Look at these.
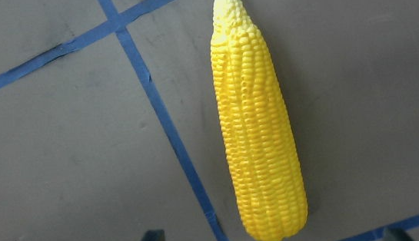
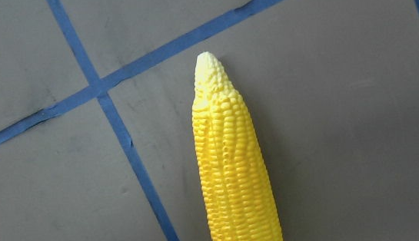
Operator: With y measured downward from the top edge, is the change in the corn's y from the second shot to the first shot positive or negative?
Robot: negative
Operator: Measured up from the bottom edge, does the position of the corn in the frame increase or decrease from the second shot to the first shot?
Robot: increase
